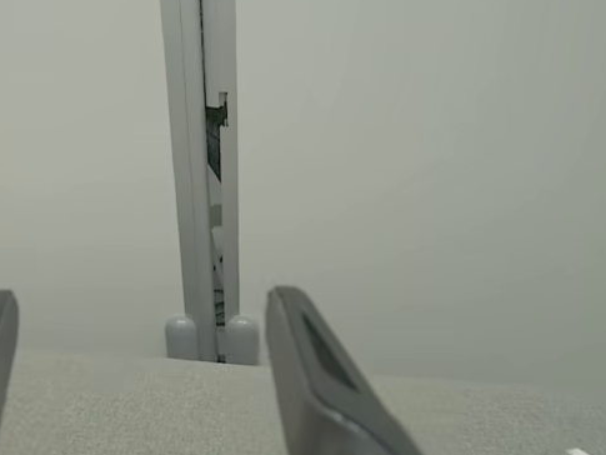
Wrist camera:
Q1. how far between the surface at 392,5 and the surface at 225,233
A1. The Euclidean distance from the surface at 392,5 to the surface at 225,233 measures 27.7 centimetres.

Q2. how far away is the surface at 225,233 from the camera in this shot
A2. Looking through the camera, the surface at 225,233 is about 67.6 centimetres away.

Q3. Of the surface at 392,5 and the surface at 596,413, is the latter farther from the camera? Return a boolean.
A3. False

